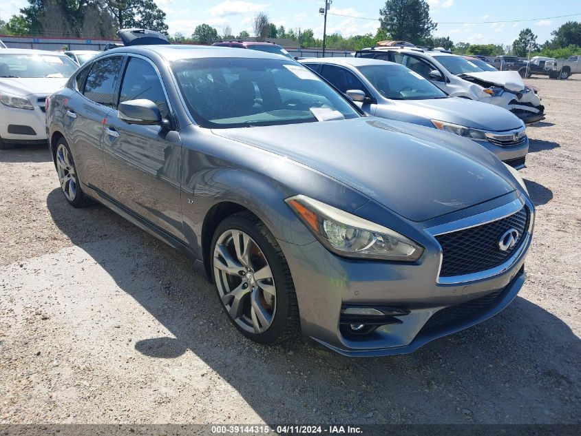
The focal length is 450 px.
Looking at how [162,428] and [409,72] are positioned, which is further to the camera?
[409,72]

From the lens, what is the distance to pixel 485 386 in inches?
96.2

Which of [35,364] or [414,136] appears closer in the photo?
[35,364]

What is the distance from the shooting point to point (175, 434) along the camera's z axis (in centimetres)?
210

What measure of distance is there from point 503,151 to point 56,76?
7.71 metres

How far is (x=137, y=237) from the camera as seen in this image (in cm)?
424

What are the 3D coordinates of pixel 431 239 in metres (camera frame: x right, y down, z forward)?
(0.66, 0.10, 2.14)

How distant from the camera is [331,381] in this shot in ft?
8.07

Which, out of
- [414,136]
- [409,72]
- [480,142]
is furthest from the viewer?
[409,72]

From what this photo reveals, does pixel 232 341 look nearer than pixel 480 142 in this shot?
Yes

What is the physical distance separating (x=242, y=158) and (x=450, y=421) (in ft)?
5.70

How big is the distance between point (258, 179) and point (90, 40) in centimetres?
3567

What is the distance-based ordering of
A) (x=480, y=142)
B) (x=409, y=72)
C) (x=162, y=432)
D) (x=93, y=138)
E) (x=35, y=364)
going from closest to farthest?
(x=162, y=432)
(x=35, y=364)
(x=93, y=138)
(x=480, y=142)
(x=409, y=72)

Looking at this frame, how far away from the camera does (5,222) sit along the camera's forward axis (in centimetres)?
456

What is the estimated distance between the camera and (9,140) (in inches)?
295

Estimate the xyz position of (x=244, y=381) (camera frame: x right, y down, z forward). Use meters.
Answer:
(-0.25, 0.88, 2.45)

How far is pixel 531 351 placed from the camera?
274 cm

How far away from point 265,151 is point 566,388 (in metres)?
2.09

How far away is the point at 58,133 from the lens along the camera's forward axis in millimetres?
4811

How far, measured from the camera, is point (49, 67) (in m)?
8.55

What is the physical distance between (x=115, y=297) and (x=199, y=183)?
1133 millimetres

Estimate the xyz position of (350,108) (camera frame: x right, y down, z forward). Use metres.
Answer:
(0.50, -0.93, 3.84)

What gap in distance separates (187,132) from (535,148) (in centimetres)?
790
